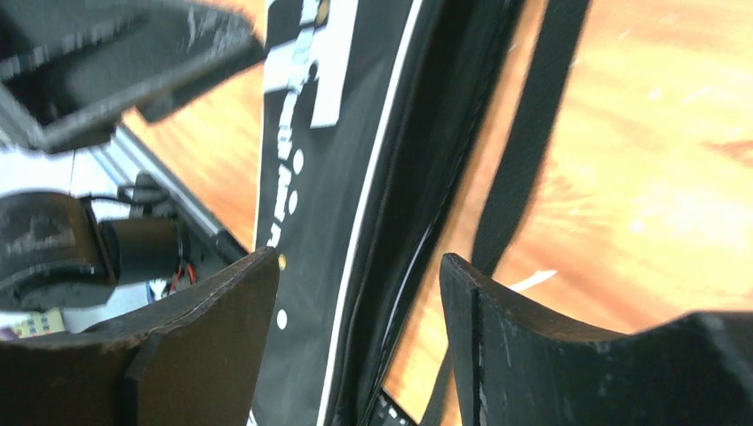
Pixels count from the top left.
**Is the strip of image to the left of the black webbing strap near <521, 160> wider than the strip to its right?**
yes

**Should a hand pushing the black webbing strap near <521, 160> toward the gripper rest on its left side, camera's view?**
no

